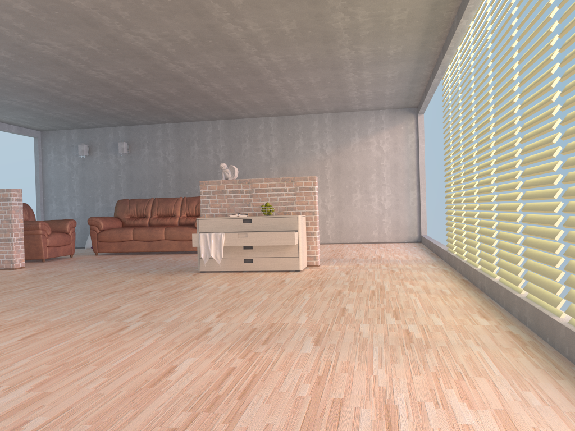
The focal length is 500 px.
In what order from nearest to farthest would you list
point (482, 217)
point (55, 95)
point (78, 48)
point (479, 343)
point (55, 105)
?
point (479, 343) < point (482, 217) < point (78, 48) < point (55, 95) < point (55, 105)

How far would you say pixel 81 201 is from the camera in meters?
10.3

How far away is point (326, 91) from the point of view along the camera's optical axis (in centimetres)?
764

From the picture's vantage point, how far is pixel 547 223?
7.94 feet

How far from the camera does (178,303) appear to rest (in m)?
3.71

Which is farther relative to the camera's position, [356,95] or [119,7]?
[356,95]

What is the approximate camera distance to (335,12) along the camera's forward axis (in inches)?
179

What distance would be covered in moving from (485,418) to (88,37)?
16.3 feet

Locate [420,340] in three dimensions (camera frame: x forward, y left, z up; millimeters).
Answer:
(2497, -669, -629)

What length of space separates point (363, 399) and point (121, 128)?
9.45 meters

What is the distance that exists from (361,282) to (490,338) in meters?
2.02

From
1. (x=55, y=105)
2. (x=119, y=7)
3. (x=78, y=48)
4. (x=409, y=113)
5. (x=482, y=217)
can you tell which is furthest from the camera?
(x=409, y=113)

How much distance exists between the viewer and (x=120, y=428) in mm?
1579

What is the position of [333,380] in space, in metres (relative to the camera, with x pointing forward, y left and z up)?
(1.96, -0.18, -0.65)

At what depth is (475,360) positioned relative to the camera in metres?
2.16

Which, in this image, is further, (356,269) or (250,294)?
(356,269)

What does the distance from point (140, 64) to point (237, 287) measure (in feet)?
10.4

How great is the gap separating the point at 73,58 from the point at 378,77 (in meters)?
3.89

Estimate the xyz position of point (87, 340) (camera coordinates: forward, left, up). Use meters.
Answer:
(2.69, 1.08, -0.68)

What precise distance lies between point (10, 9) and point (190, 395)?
3999 millimetres

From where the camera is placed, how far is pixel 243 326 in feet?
9.56

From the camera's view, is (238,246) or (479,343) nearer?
(479,343)

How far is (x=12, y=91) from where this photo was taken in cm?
705
